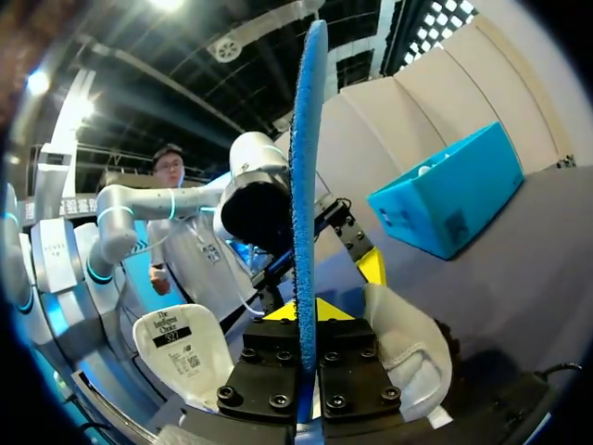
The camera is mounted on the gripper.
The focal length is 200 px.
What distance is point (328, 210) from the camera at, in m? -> 0.188 m.
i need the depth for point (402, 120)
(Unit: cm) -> 158.6 cm.
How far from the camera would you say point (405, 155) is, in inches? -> 62.2 in.
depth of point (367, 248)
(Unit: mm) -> 153 mm.
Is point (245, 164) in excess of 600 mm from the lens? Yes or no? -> No.
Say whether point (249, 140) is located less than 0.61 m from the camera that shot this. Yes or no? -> Yes.
